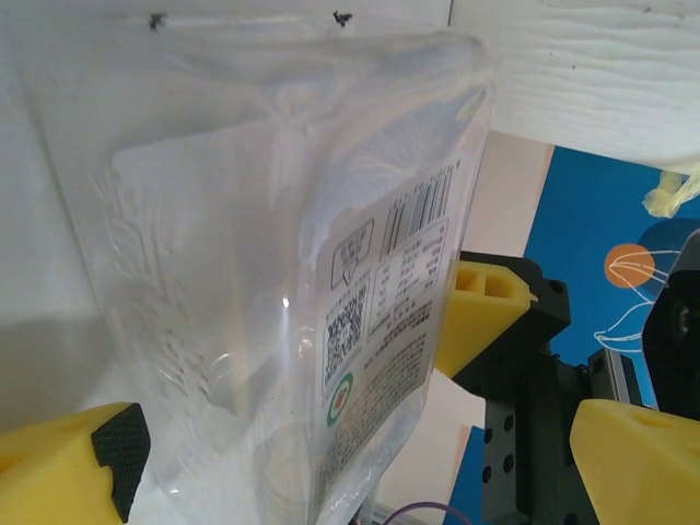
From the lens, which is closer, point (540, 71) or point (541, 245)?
point (540, 71)

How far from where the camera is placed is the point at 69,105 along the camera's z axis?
0.08m

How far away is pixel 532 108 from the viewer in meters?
0.37

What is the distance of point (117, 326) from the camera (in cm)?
9.9

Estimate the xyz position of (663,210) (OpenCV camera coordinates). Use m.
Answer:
(0.293, -0.048, 0.398)

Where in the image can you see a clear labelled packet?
(273, 273)

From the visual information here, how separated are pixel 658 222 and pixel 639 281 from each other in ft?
0.27

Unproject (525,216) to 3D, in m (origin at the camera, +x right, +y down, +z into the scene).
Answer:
(0.246, -0.064, 0.602)

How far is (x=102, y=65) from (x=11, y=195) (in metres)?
0.03

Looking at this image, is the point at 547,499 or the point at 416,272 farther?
the point at 547,499

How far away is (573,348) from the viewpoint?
0.62 m

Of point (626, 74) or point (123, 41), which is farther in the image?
point (626, 74)

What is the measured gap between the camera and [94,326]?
0.308 ft

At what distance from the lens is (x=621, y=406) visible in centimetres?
8.4

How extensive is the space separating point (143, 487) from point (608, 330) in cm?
63.5

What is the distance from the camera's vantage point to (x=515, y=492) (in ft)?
0.48

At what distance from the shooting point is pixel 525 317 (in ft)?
0.50
